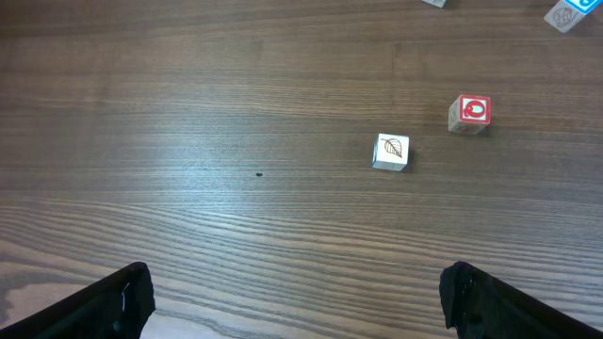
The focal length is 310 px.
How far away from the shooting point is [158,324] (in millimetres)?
316

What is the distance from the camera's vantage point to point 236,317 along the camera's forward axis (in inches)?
12.19

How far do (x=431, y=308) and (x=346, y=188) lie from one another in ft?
0.47

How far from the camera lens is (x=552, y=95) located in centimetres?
33.2

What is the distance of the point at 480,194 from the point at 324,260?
17.5 cm

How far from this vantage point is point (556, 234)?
0.977 feet

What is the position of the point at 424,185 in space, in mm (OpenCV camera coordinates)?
(129, 16, 323)

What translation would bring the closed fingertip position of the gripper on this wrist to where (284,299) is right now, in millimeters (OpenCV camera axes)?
(-17, 98, 214)

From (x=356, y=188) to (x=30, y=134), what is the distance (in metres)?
0.42

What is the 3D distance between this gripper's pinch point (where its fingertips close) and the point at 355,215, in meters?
0.23

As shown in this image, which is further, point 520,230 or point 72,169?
point 72,169

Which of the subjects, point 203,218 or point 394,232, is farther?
point 203,218

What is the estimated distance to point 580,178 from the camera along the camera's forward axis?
1.011ft

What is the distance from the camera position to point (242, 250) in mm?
325

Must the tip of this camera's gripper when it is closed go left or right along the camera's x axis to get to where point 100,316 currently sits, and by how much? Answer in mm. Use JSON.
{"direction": "left", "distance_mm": 47}

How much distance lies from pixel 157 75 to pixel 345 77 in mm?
239

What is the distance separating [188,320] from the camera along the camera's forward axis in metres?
0.31

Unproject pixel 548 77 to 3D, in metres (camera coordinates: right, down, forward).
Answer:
(0.275, -0.103, 0.337)

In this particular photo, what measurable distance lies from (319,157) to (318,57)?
0.13 meters

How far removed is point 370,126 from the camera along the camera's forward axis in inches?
13.56

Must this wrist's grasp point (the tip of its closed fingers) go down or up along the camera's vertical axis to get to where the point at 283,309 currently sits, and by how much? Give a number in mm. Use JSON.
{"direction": "down", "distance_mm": 106}

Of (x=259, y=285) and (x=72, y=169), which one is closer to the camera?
(x=259, y=285)

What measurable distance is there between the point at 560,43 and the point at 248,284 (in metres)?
0.44

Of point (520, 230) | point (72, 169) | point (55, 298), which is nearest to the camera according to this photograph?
point (520, 230)

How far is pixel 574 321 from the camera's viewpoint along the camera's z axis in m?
0.06

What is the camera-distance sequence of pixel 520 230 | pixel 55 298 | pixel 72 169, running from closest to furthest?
pixel 520 230, pixel 55 298, pixel 72 169

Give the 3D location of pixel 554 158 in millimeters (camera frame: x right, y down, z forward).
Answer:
(263, -12, 315)
